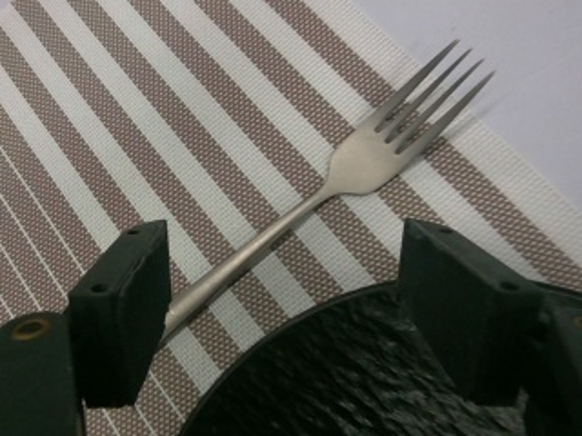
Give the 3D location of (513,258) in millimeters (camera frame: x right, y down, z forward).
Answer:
(81, 15, 151)

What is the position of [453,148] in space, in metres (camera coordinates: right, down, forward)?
(0.063, -0.027, 0.159)

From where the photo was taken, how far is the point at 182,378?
0.152 metres

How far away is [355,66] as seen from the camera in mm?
168

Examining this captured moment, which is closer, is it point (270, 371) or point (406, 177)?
point (270, 371)

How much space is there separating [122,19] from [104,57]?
2.1 centimetres

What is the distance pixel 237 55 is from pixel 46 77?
0.095m

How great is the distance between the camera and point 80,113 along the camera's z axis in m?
0.176

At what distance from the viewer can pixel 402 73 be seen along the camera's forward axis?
166 millimetres

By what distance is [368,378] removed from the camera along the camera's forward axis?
137 mm

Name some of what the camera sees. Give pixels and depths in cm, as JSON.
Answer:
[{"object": "silver fork", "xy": [361, 164], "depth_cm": 16.0}]

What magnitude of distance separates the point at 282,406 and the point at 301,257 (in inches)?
2.13

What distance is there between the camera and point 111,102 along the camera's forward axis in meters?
0.176

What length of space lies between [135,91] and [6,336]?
0.467 ft

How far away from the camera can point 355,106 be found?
165 millimetres

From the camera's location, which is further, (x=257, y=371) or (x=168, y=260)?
(x=257, y=371)

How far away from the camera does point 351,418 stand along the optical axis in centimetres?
13.7

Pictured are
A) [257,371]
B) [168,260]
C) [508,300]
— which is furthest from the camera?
[257,371]
